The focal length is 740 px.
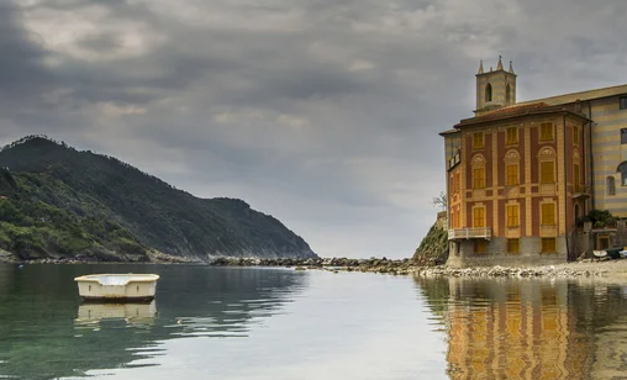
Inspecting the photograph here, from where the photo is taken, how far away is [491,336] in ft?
69.6

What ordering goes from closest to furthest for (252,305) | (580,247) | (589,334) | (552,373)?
1. (552,373)
2. (589,334)
3. (252,305)
4. (580,247)

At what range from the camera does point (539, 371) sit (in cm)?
1480

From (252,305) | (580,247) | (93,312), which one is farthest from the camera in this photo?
(580,247)

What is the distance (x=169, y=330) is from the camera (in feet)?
84.1

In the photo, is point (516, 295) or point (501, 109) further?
point (501, 109)

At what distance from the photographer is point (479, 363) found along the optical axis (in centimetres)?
1622

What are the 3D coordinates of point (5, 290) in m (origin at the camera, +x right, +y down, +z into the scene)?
(-22.38, 7.31, 52.70)

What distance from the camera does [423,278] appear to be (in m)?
69.0

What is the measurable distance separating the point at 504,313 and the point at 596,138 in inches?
1994

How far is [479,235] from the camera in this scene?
73.3m

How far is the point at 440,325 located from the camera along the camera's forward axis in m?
25.8

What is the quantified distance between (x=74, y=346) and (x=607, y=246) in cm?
5892

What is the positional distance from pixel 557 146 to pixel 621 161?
7061mm

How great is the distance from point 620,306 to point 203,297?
24.7 m

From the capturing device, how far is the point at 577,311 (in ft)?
94.7

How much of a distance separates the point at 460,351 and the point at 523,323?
6.99 metres

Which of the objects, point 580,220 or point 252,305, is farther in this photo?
point 580,220

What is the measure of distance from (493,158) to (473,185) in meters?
3.42

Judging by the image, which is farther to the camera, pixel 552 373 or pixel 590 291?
pixel 590 291

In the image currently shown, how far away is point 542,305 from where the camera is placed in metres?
32.6

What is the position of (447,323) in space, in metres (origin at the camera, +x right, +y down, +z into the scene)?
(4.72, 4.72, 25.99)

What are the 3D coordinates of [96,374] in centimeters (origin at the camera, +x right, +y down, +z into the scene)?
(-477, 407, 1601)
